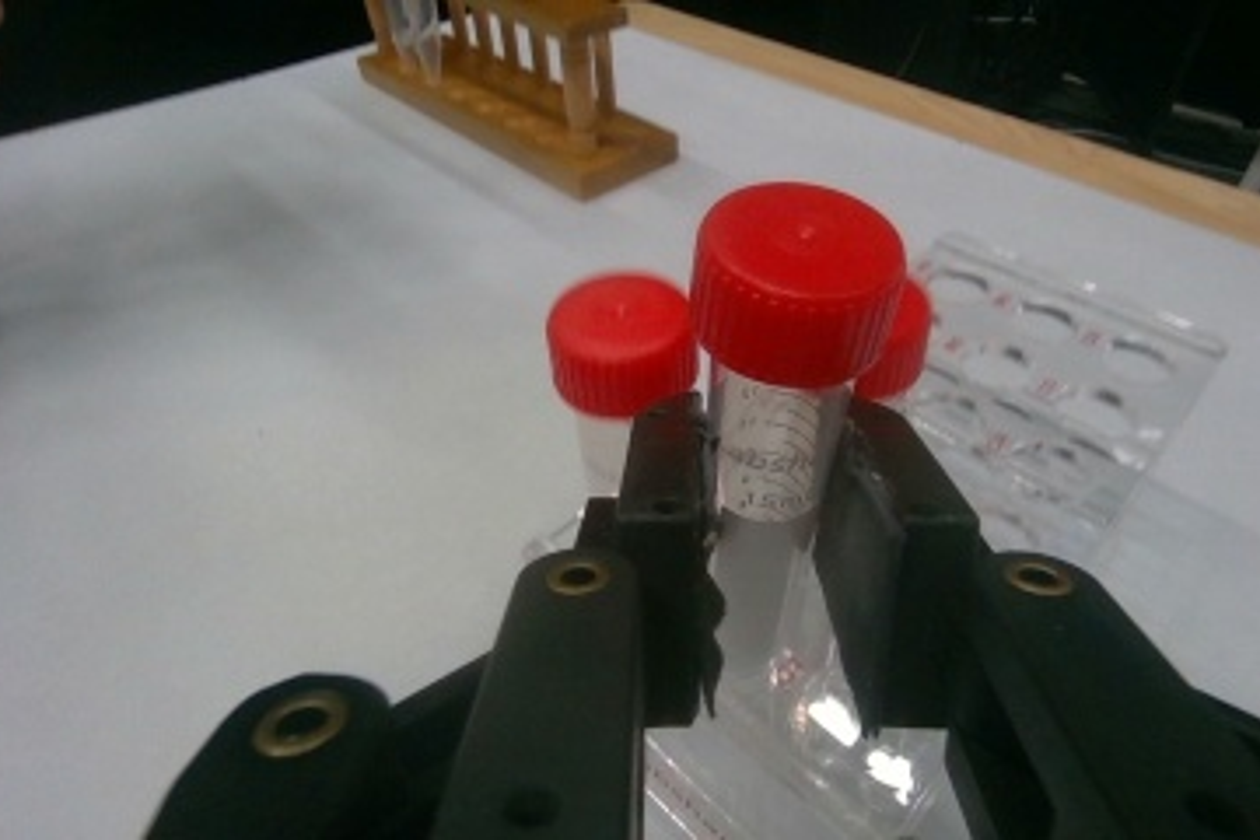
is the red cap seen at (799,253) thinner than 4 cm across yes
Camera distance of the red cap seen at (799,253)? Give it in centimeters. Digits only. 5.9
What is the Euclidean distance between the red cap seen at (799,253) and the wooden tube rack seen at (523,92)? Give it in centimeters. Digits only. 44.4
